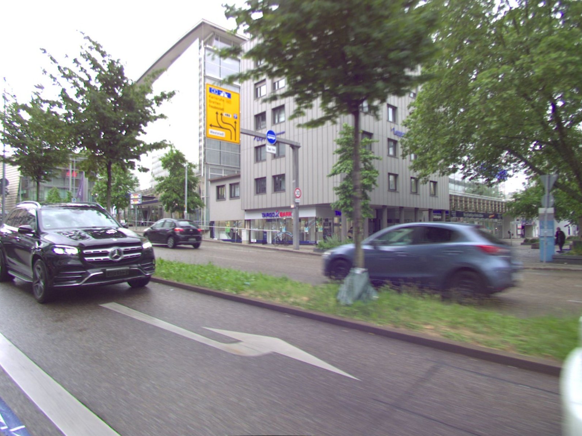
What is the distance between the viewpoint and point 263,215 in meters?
35.0

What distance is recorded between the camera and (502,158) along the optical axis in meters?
31.7

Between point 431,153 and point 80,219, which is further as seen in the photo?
point 431,153

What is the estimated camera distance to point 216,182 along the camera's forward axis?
41.3 m

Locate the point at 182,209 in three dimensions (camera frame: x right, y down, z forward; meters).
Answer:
(-9.51, -0.72, 31.34)

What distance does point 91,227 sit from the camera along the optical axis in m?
8.43

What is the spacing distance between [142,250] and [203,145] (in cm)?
3786

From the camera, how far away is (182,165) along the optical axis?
3302cm

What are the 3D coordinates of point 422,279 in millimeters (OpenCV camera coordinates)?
(2464, 1135, 6944)

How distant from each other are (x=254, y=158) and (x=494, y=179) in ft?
73.7

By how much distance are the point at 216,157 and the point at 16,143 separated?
29093 mm

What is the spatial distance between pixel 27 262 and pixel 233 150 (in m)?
41.2

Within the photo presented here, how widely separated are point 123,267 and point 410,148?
27886 millimetres

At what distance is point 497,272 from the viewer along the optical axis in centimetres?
623

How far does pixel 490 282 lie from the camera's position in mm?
6274

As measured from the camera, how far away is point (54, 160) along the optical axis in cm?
1793

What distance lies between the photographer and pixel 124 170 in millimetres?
11655

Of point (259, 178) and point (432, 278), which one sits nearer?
point (432, 278)

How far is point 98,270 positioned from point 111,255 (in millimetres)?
351

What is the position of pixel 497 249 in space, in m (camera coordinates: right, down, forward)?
(3.45, 0.52, 6.23)

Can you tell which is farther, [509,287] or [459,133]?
[459,133]

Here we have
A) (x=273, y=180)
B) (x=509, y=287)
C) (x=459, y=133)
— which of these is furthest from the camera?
(x=273, y=180)

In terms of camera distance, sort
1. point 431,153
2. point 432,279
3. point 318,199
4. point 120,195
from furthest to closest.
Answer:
point 120,195, point 318,199, point 431,153, point 432,279
